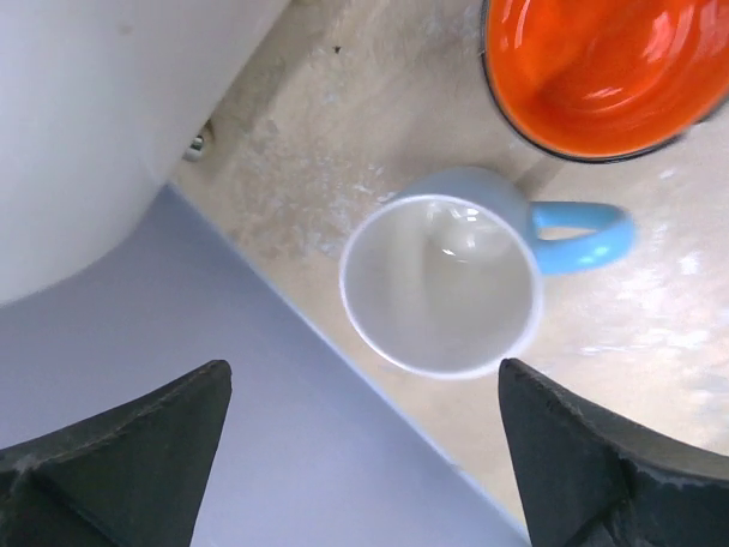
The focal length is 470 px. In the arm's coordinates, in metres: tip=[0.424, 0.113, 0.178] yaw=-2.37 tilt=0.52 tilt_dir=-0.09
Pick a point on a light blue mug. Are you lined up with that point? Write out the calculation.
Light blue mug: pixel (438, 287)
Spot straight below the gripper: (465, 228)
Error right in the picture ~ -0.008 m
Error up in the picture ~ -0.027 m
Picture right, in the arm's axes = (cos(yaw), sin(yaw)) = (cos(-2.37), sin(-2.37)) = (-0.717, -0.697)
Picture up, in the arm's axes = (-sin(yaw), cos(yaw)) = (0.697, -0.717)
Move = error right * picture right + error up * picture up = -0.008 * (-0.717, -0.697) + (-0.027) * (0.697, -0.717) = (-0.013, 0.025) m
Goal = tip + move = (0.424, 0.113) + (-0.013, 0.025) = (0.411, 0.138) m
Distance to move = sqrt((-0.013)**2 + 0.025**2) = 0.028 m
Lined up (within 0.02 m)? 0.028 >= 0.02, so no
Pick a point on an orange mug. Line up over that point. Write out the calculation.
Orange mug: pixel (618, 72)
Spot straight below the gripper: (465, 228)
Error right in the picture ~ 0.068 m
Error up in the picture ~ 0.087 m
Picture right, in the arm's axes = (cos(yaw), sin(yaw)) = (cos(-2.37), sin(-2.37)) = (-0.717, -0.697)
Picture up, in the arm's axes = (-sin(yaw), cos(yaw)) = (0.697, -0.717)
Move = error right * picture right + error up * picture up = 0.068 * (-0.717, -0.697) + 0.087 * (0.697, -0.717) = (0.012, -0.110) m
Goal = tip + move = (0.424, 0.113) + (0.012, -0.110) = (0.436, 0.003) m
Distance to move = sqrt(0.012**2 + (-0.110)**2) = 0.111 m
Lined up already (within 0.02 m)? 0.111 >= 0.02, so no
